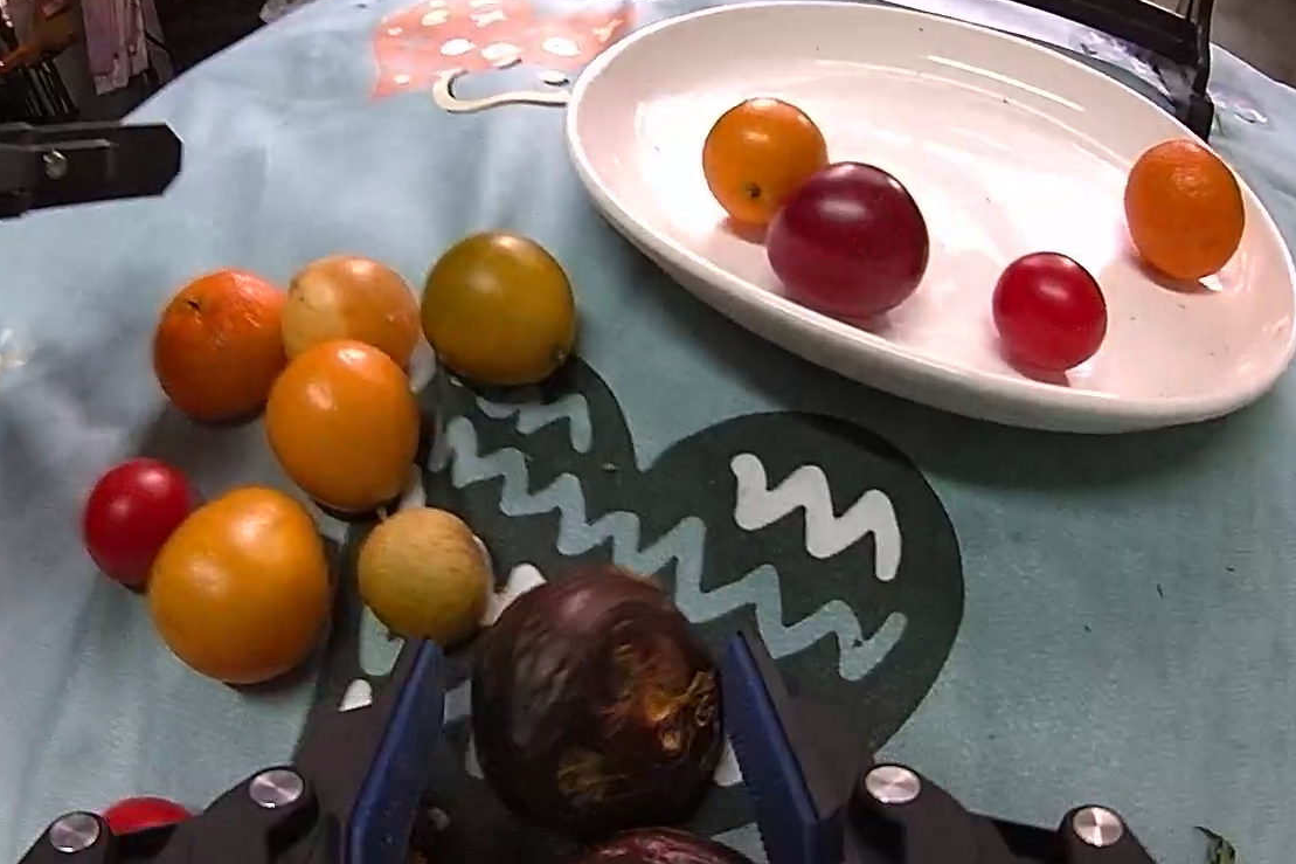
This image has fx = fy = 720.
Prompt: Which object, the dark brown fruit at <597, 705> or the dark red plum at <849, 240>, has more distance to the camera?
Response: dark red plum

Prompt: between the red tomato at <1050, 310> and the white plate at <983, 91> which is further from camera
Response: white plate

Prompt: need width of the greenish fruit at <498, 308>
I need it in inches.
Response: 1.5

Prompt: What distance is the greenish fruit at <498, 308> from the camera at? I need it in inches.
Response: 6.5

